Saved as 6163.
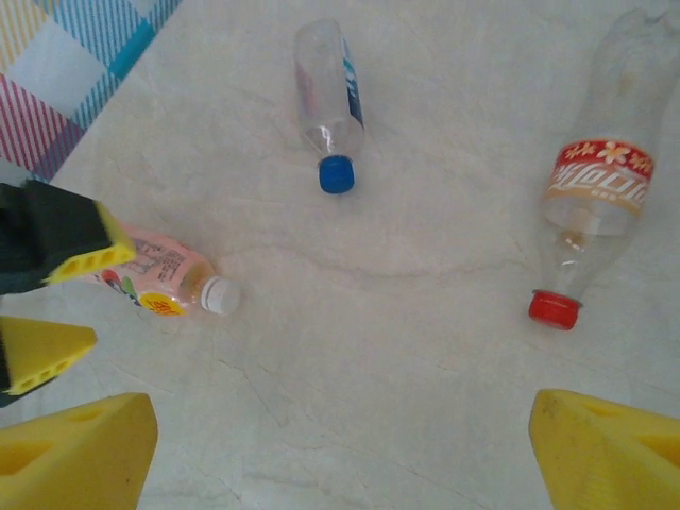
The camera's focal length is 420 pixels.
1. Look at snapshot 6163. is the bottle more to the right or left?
Right
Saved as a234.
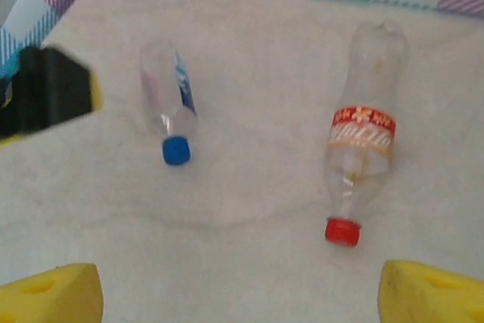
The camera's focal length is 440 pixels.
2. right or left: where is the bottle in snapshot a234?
Right
